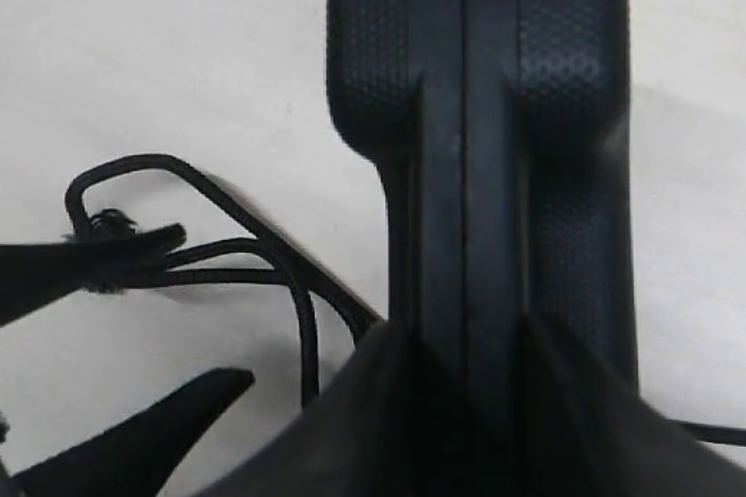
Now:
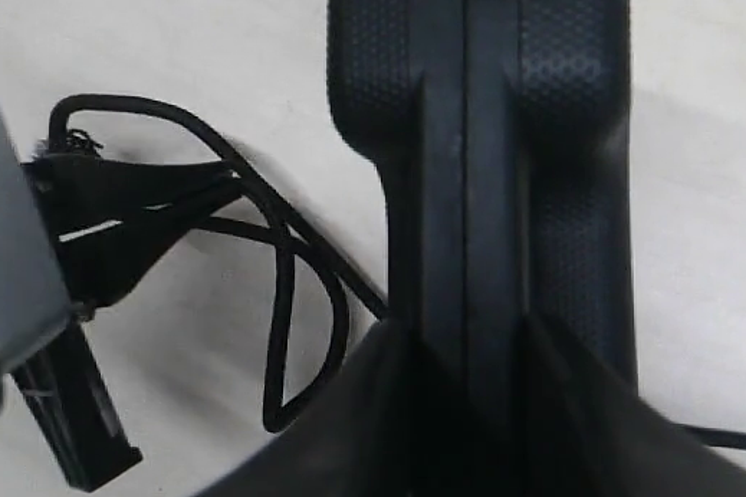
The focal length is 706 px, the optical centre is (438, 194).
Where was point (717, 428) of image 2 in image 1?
[719, 425]
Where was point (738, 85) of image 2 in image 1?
[736, 81]
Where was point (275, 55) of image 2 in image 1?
[273, 57]
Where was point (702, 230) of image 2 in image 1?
[702, 227]
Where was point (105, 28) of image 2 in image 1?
[104, 32]
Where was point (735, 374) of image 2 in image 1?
[737, 370]
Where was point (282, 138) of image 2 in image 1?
[281, 140]
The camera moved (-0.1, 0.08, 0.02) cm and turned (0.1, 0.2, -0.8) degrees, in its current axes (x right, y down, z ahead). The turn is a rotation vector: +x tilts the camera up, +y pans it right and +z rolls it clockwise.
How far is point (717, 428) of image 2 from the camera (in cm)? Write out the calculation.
Match in image 1: (719, 425)
Lens distortion: small
Corrected for the turn = (719, 425) rotated by (-0.1, -0.2, 0.8) degrees = (713, 430)
Shift in x = 713 - 717 = -4 px, too small to triangulate
Estimated depth ≈ 31.1 cm
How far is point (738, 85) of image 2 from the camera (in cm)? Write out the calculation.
Match in image 1: (736, 81)
Lens distortion: small
Corrected for the turn = (736, 81) rotated by (-0.1, -0.2, 0.8) degrees = (735, 87)
Shift in x = 735 - 738 = -3 px, too small to triangulate
Estimated depth ≈ 32.8 cm
